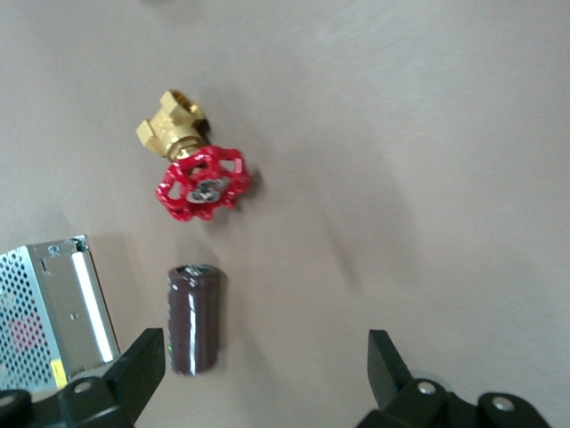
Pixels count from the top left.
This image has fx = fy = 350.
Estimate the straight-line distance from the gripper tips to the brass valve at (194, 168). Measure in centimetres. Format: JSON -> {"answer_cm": 9.4}
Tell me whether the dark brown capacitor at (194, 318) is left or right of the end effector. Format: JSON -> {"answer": "left"}
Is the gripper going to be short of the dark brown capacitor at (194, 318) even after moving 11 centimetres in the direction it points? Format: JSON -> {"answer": false}
